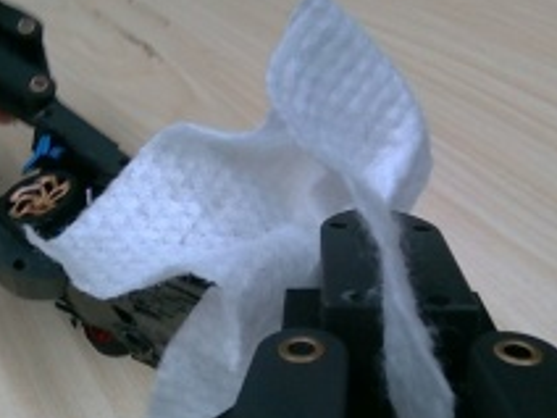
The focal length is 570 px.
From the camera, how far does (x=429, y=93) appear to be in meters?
0.273

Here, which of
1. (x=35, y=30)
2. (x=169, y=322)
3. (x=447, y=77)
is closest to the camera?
(x=169, y=322)

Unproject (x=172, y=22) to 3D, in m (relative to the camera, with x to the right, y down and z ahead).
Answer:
(-0.067, -0.118, 0.368)

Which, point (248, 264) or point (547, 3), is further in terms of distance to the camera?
point (547, 3)

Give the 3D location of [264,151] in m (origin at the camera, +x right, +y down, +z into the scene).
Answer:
(-0.003, -0.011, 0.109)

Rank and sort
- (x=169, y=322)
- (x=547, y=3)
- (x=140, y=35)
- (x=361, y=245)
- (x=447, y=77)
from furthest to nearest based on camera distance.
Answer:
(x=140, y=35) → (x=547, y=3) → (x=447, y=77) → (x=169, y=322) → (x=361, y=245)

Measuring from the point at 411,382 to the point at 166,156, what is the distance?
0.066 metres

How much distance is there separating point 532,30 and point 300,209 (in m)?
0.252

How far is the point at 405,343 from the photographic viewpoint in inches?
2.92

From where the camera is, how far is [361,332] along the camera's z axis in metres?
0.075

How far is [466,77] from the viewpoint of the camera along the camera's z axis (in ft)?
0.912

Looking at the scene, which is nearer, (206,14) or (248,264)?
(248,264)

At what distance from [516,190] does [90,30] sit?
287mm

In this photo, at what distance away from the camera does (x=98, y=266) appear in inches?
4.77

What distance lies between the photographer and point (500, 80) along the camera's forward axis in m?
0.272

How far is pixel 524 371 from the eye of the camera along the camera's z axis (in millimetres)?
63

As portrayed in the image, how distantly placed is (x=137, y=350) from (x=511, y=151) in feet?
0.550

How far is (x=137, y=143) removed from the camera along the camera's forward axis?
281 millimetres

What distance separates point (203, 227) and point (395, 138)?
41 millimetres

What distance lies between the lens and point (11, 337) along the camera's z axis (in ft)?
0.688

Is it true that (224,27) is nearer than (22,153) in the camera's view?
No

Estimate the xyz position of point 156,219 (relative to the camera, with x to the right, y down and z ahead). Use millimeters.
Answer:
(-24, 2, 114)

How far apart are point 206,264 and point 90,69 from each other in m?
0.267
